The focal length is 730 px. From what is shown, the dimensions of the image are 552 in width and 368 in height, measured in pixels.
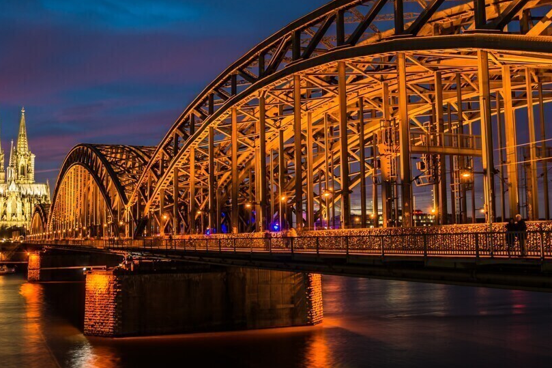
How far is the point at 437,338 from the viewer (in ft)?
159

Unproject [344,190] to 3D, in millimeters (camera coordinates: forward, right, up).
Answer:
(39419, 3645, -326)

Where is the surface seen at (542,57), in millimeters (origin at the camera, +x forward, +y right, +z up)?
(30404, 10902, 5206)

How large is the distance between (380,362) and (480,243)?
726 inches

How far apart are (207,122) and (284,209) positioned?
982 cm

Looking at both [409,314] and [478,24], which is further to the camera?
[409,314]

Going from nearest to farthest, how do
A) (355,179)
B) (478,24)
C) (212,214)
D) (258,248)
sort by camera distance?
(478,24)
(258,248)
(212,214)
(355,179)

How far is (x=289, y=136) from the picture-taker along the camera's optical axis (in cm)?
6410

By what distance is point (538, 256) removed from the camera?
20.0 meters

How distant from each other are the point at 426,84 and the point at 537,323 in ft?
65.2

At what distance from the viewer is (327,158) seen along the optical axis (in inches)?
2060

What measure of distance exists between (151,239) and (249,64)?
604 inches

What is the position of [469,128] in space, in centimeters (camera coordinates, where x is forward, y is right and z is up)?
(5459, 1423, 413)

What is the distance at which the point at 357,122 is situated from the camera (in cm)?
6060

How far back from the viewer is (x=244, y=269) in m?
48.1

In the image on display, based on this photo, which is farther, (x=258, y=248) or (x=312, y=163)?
(x=312, y=163)

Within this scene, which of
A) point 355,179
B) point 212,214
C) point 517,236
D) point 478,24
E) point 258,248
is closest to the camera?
point 517,236

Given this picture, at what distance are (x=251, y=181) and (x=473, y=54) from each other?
132 ft

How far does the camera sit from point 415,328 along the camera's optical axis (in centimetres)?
5321

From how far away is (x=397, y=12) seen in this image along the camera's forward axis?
36130 millimetres

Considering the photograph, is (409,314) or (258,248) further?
(409,314)

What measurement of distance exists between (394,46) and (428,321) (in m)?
28.5

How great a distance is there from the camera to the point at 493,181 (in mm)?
30088
